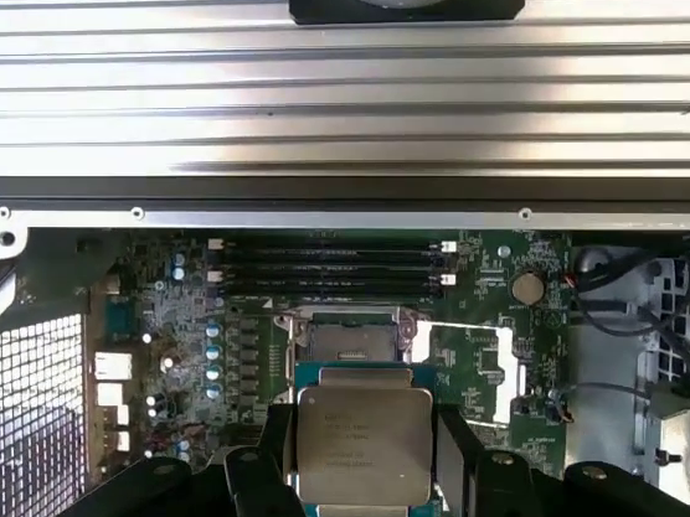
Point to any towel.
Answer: I can't tell, because I don't see any towel.
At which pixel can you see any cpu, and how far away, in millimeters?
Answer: 365,445, 154 mm
